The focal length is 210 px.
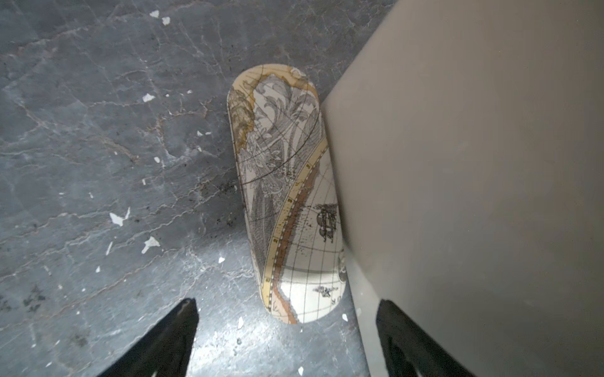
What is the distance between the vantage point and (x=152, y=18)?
141 mm

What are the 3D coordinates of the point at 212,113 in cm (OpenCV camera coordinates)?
(-5.5, -5.0, 15.1)

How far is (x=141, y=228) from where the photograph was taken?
13.8 centimetres

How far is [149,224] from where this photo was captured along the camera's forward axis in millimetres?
139

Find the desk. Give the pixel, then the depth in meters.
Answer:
(97, 163), 0.132 meters

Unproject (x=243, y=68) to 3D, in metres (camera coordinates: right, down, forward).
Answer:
(-0.035, -0.084, 0.157)

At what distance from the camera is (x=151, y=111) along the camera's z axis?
0.140 m

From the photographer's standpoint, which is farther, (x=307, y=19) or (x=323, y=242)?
(x=307, y=19)

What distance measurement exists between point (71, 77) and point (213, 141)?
0.088 m

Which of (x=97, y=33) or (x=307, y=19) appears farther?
(x=307, y=19)

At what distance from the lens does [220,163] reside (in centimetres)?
15.2

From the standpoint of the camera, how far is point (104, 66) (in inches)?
5.26

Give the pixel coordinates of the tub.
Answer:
(474, 179)

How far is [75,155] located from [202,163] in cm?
7.2

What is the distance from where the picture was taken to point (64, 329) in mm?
126

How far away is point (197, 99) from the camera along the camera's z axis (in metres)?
0.148

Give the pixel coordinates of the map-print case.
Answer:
(287, 195)

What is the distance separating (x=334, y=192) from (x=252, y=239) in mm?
61

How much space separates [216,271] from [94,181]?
3.65 inches
